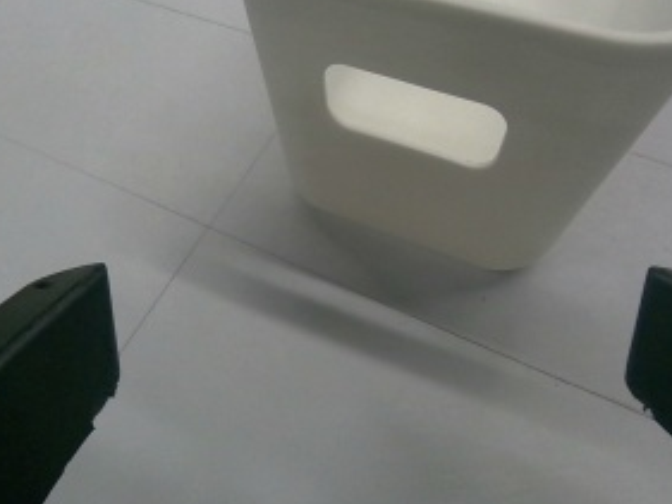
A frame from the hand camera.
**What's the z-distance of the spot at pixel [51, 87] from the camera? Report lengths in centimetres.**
21.5

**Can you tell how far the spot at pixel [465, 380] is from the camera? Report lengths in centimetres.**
15.3

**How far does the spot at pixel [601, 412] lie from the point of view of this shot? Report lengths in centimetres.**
14.8

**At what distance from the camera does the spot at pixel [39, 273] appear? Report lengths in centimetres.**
17.1

